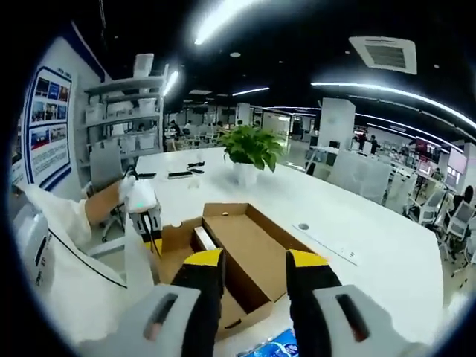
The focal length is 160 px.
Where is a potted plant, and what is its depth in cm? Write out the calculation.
Position in the image: (253, 148)
Opposite edges: (241, 125), (262, 170)
Size in pixels = √((262 − 241)² + (170 − 125)²) = 50 px
Real size ≈ 25.7 cm
Depth = focal length × real size ÷ size in pixels = 160 × 25.7 ÷ 50 = 82.2 cm
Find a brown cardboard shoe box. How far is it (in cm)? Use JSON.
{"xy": [255, 243], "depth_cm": 36.1}
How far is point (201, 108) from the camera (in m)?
5.244
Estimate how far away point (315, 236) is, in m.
0.489
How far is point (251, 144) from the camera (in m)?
0.785
